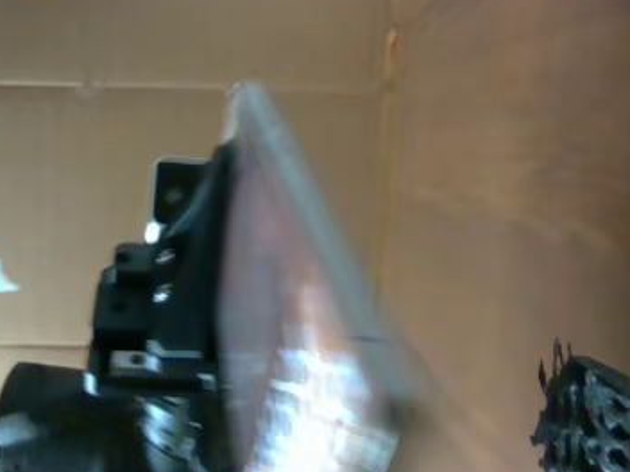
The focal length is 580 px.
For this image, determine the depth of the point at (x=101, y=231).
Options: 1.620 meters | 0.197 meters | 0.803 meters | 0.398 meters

0.803 meters

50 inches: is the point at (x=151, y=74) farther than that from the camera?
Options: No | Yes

No

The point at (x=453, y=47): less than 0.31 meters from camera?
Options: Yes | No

No

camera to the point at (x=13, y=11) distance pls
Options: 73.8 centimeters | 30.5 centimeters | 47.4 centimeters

73.8 centimeters

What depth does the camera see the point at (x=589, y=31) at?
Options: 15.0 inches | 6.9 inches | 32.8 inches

15.0 inches

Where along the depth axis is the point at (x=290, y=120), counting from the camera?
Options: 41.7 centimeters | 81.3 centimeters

81.3 centimeters

